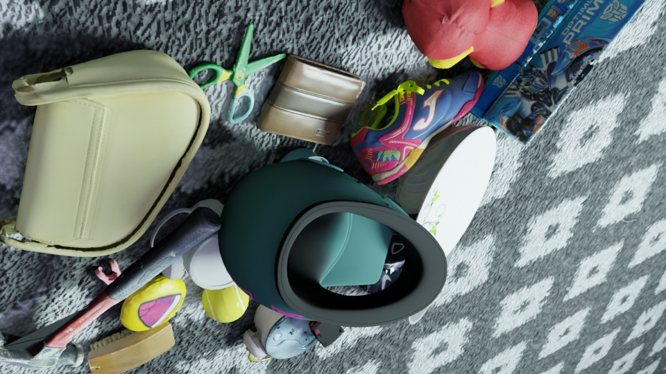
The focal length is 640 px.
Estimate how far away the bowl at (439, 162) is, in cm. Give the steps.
Edges: (394, 194), (495, 139)
Physical size parallel to the image plane ~ 17.1 cm
Size in pixels = sqrt((495 - 394)**2 + (194 - 139)**2) = 115 px
Depth = focal length * physical size / size in pixels = 640 * 17.1 / 115 = 95.2 cm
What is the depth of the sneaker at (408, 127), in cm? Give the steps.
Edges: (370, 176), (478, 71)
Physical size parallel to the image plane ~ 20.0 cm
Size in pixels = sqrt((478 - 370)**2 + (176 - 71)**2) = 151 px
Depth = focal length * physical size / size in pixels = 640 * 20.0 / 151 = 84.8 cm
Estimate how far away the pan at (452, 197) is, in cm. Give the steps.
Edges: (487, 126), (422, 226)
Physical size parallel to the image plane ~ 20.1 cm
Size in pixels = sqrt((487 - 422)**2 + (226 - 126)**2) = 119 px
Depth = focal length * physical size / size in pixels = 640 * 20.1 / 119 = 108.1 cm
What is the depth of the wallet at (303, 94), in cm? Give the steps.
Edges: (270, 90), (346, 118)
Physical size parallel to the image plane ~ 10.1 cm
Size in pixels = sqrt((346 - 270)**2 + (118 - 90)**2) = 81 px
Depth = focal length * physical size / size in pixels = 640 * 10.1 / 81 = 79.8 cm
